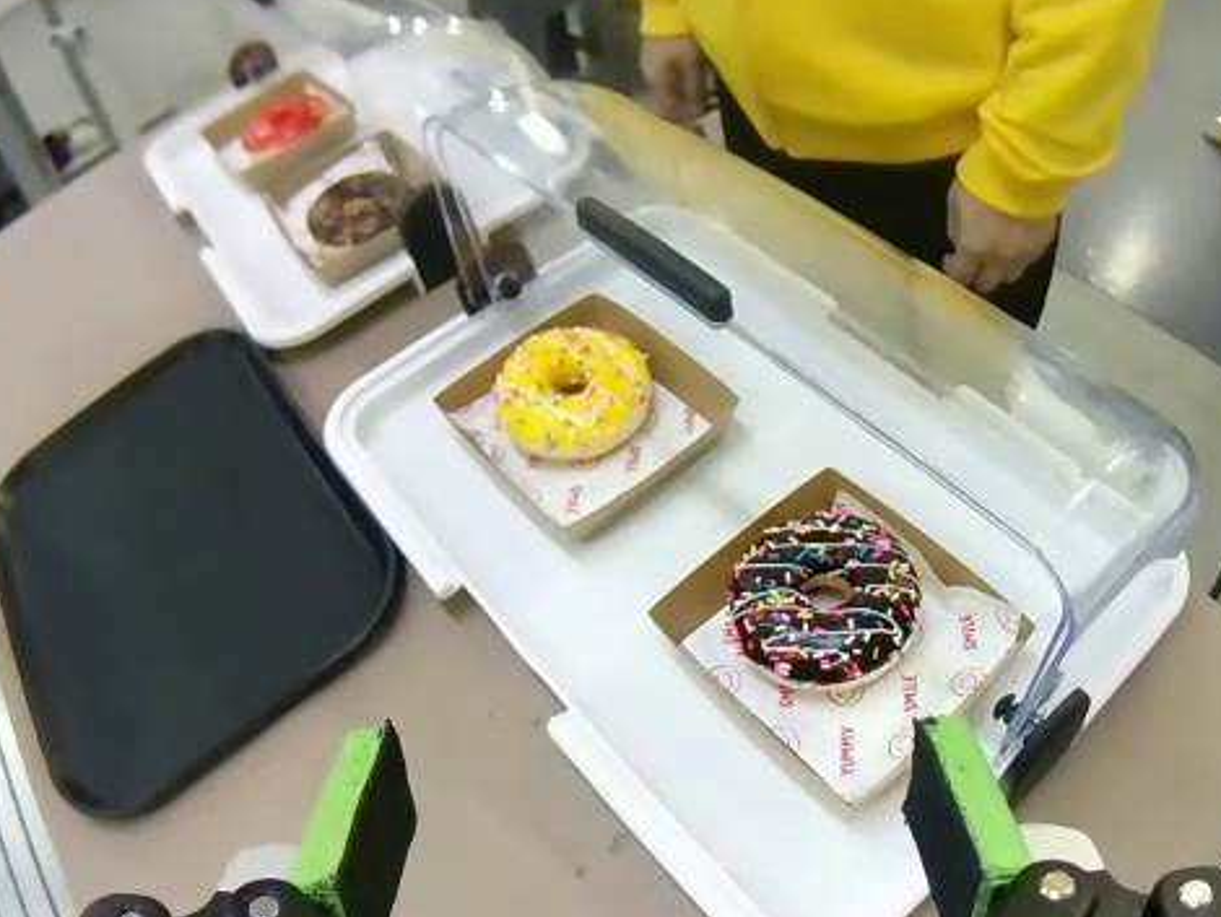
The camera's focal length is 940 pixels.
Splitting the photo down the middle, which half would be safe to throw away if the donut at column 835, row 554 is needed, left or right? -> left
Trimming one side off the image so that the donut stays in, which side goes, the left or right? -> left
